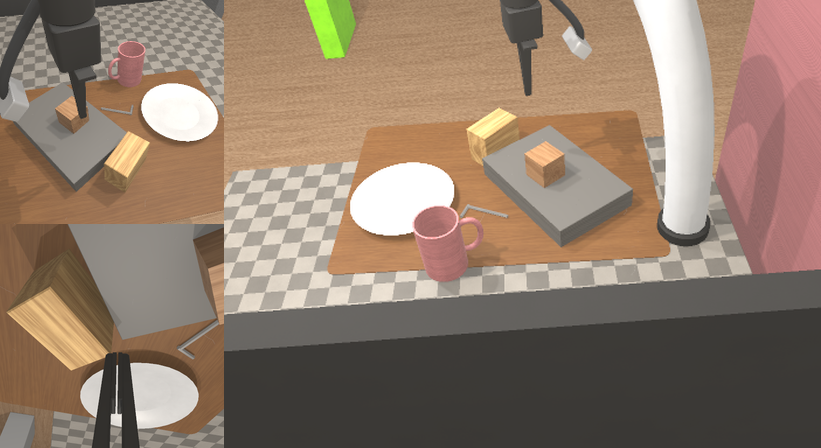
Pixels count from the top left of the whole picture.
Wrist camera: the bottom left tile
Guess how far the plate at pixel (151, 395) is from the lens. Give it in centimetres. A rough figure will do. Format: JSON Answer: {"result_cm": 41}
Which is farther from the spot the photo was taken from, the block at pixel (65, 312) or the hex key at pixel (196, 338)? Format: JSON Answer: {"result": "hex key"}
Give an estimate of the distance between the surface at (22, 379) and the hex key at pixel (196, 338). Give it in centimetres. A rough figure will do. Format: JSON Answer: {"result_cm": 30}
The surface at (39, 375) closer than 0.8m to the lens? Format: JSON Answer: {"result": true}
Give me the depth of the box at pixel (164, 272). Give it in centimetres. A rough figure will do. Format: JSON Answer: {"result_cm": 21}
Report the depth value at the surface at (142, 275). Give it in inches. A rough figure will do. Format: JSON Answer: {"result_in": 8}
